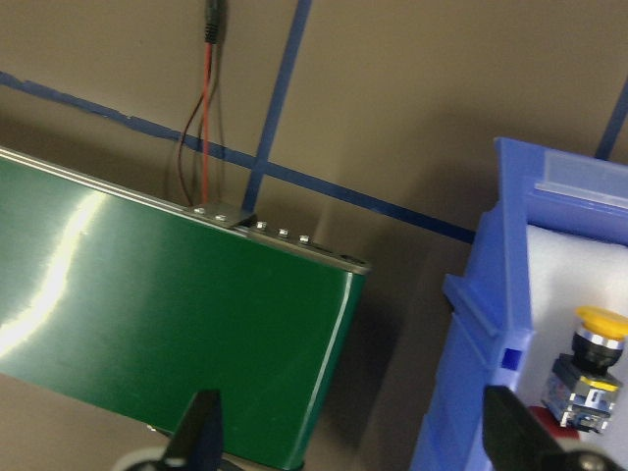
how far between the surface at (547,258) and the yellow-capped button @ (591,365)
Roughly 0.075 m in a straight line.
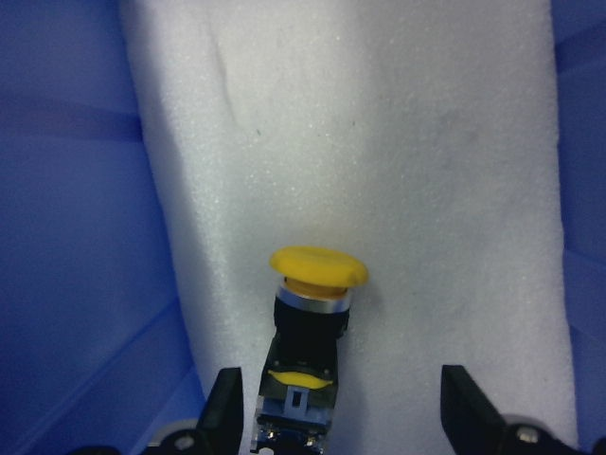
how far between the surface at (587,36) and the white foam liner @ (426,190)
Roughly 0.077 m in a straight line.
